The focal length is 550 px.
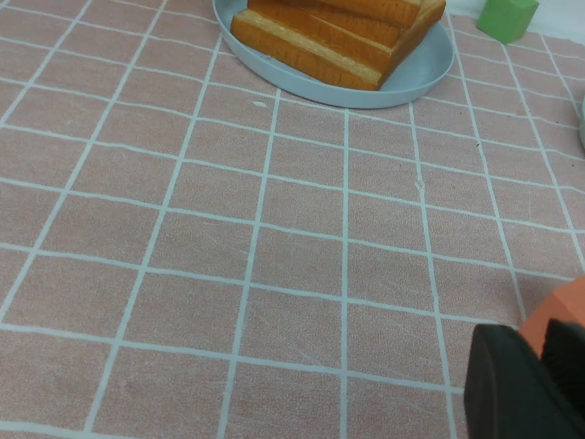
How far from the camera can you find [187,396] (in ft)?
0.728

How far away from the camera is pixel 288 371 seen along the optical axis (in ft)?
0.778

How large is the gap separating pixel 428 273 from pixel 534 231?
0.087 metres

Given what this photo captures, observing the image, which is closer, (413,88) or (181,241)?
(181,241)

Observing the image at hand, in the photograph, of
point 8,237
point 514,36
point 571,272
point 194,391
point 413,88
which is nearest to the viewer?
point 194,391

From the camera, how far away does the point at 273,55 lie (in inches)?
15.89

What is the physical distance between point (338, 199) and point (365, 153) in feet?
0.166

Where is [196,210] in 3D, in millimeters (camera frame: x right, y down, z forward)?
(-50, -5, 291)

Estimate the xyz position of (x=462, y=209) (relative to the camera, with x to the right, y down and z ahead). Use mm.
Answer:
(103, -6, 331)

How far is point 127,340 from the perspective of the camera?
0.234 meters

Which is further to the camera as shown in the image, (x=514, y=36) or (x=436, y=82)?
(x=514, y=36)

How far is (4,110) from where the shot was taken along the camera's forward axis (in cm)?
31.7

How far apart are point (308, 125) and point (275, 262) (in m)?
0.120

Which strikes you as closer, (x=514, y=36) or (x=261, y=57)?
(x=261, y=57)

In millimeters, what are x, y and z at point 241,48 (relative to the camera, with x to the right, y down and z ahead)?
(-35, -118, 384)

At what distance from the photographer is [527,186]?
0.359 m

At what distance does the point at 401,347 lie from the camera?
0.255 meters

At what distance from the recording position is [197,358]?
0.234 m

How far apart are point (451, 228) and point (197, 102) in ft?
0.579

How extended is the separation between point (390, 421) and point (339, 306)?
58 mm

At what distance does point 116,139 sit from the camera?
0.317 m

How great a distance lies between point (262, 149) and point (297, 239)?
0.073 meters

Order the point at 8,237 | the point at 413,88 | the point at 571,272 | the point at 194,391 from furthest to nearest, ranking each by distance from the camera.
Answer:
the point at 413,88, the point at 571,272, the point at 8,237, the point at 194,391
